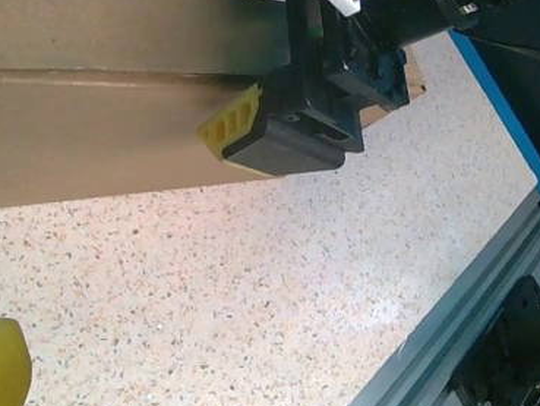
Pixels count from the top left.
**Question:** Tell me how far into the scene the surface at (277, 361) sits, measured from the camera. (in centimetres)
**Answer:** 41.9 centimetres

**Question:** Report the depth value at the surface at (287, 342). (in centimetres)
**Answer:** 42.9 centimetres

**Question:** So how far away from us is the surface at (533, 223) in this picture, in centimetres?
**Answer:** 70.8 centimetres

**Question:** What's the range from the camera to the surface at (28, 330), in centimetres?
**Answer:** 33.0 centimetres

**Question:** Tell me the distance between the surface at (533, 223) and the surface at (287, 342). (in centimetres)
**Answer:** 43.1 centimetres

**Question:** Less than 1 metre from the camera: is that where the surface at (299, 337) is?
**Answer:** Yes

